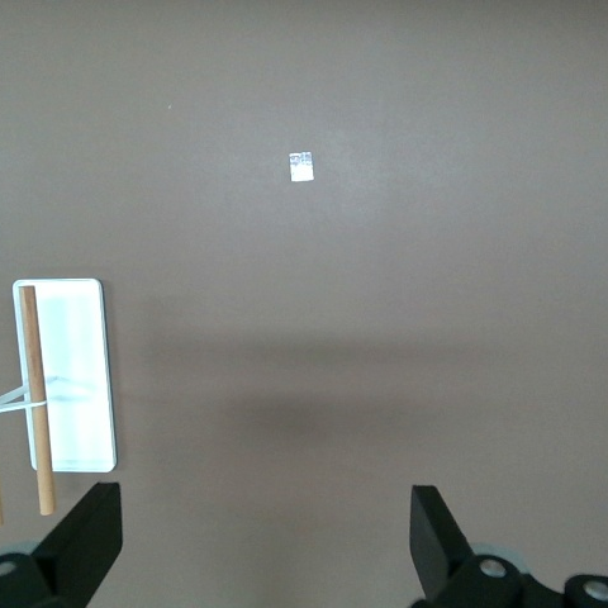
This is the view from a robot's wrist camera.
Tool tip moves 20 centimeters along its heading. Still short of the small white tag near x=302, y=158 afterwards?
yep

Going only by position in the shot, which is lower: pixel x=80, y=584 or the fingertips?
pixel x=80, y=584

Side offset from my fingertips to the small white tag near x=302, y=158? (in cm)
right 1.3 centimeters

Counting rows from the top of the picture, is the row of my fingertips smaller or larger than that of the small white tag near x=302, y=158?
larger

